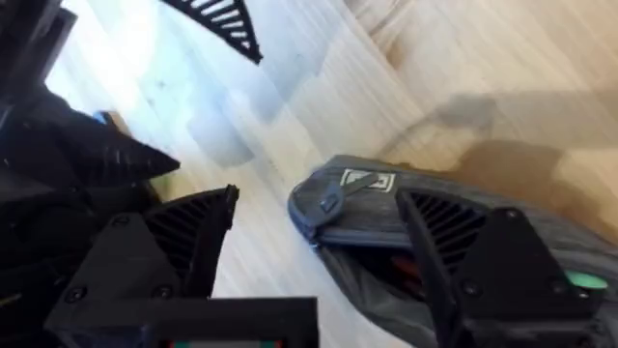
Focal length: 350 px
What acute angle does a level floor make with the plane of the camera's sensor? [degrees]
27
